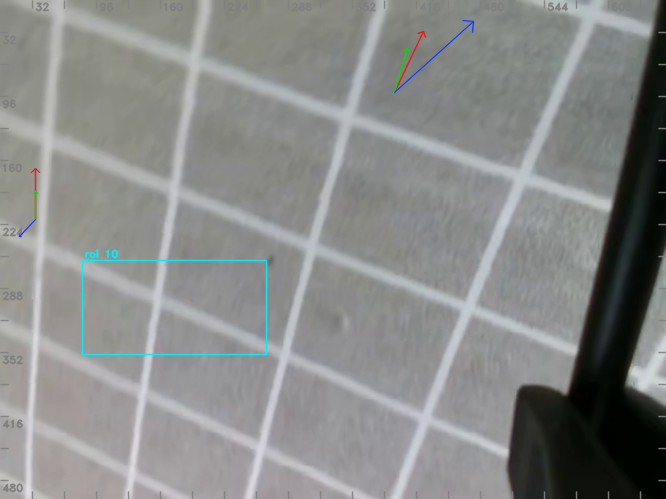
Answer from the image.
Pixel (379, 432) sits 18.4 cm from the camera.
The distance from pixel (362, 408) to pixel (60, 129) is 11.9 cm.
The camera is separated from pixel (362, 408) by 18.3 cm.
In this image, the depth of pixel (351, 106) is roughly 15.5 cm.
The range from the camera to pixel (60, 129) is 18.5 cm.
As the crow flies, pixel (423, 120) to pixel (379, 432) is 9.0 cm.
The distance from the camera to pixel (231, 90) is 16.4 cm.
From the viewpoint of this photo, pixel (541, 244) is 15.1 cm away.
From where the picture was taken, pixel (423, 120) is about 15.0 cm away.
